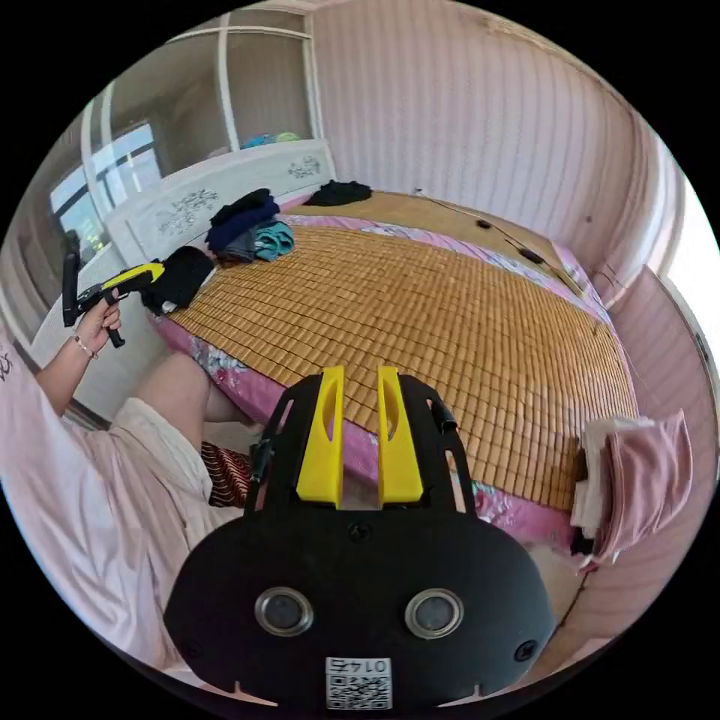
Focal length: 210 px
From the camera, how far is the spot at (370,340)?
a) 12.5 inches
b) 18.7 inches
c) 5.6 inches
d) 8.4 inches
b
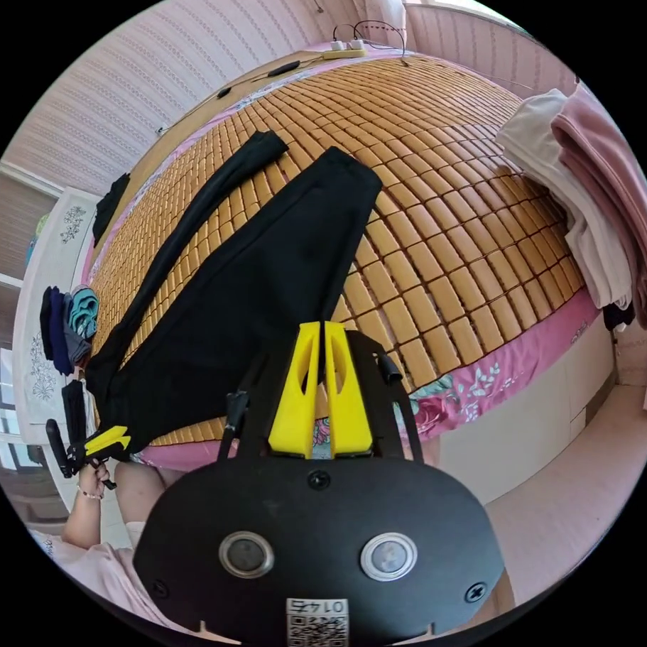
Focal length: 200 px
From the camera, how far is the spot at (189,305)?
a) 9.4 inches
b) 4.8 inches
a
